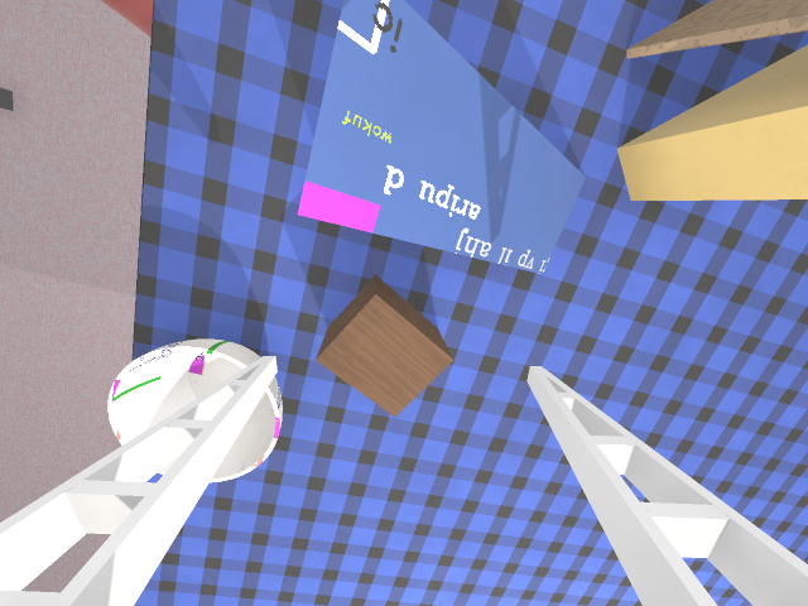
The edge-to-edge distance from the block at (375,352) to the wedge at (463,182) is 3 centimeters.
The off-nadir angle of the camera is 18 degrees.
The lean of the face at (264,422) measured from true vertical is 27 degrees.
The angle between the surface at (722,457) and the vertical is 90 degrees.
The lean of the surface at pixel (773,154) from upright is 0 degrees.
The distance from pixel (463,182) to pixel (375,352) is 9 centimeters.
